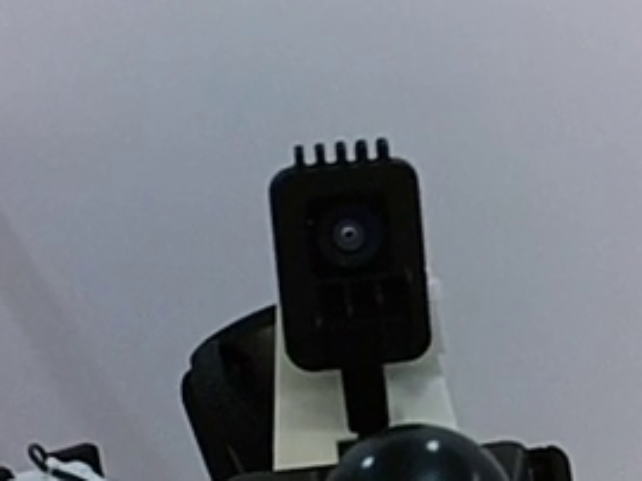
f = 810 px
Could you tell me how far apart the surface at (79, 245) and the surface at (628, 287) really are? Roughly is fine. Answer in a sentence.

The surface at (628, 287) lies at a distance from the surface at (79, 245) of about 18 in.

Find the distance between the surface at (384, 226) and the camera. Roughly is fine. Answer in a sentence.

The photo places the surface at (384, 226) at a depth of 8 in.

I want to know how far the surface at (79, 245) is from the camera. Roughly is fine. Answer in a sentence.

The photo places the surface at (79, 245) at a depth of 27 in.

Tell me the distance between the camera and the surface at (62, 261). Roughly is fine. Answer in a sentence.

Seen from the camera, the surface at (62, 261) lies at a depth of 27 in.

